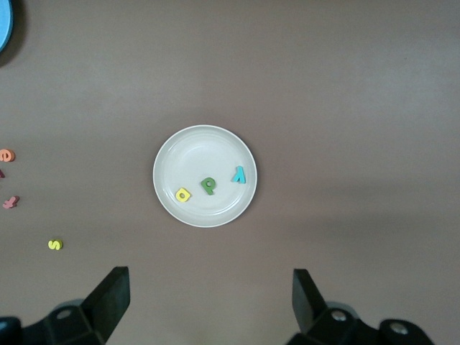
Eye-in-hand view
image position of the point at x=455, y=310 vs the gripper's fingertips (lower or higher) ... lower
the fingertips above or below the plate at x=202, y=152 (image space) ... below
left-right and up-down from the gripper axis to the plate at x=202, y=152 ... 43 mm to the left, then 56 mm up
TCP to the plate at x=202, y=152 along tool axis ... 386 mm
